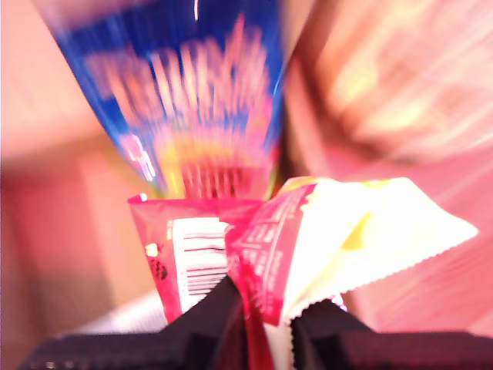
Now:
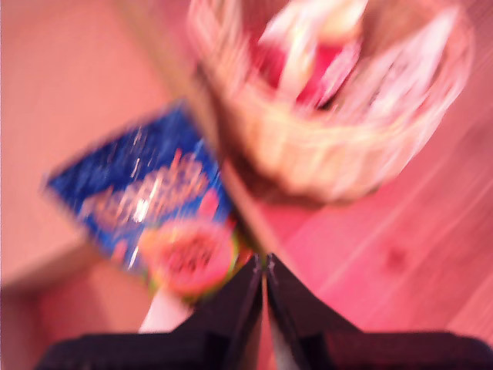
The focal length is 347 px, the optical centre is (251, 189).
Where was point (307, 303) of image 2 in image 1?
on the gripper
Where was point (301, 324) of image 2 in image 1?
on the gripper
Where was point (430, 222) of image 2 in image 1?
out of view
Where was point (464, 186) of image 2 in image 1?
out of view
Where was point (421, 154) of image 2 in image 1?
out of view
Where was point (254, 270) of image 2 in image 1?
on the gripper
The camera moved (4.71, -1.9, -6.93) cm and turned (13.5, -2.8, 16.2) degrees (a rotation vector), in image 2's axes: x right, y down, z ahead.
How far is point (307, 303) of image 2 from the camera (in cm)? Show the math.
Match in image 1: it moves with the camera, so can't triangulate
Estimated depth ≈ 9.2 cm
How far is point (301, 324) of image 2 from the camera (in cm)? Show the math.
Match in image 1: it moves with the camera, so can't triangulate
Estimated depth ≈ 8.2 cm
